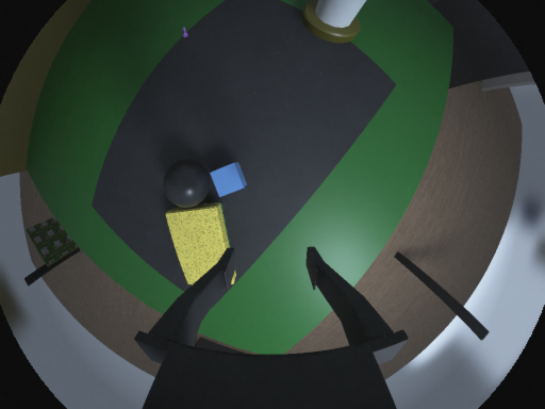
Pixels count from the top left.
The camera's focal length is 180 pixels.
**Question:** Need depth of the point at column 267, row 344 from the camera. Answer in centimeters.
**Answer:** 30.5 centimeters

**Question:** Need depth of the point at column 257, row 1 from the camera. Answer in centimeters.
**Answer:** 15.4 centimeters

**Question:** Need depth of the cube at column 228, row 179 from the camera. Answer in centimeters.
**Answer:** 19.3 centimeters

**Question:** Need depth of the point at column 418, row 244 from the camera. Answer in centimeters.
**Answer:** 119.6 centimeters

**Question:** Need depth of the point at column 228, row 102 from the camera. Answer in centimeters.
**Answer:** 20.0 centimeters

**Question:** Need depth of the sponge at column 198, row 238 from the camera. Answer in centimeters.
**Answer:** 21.0 centimeters

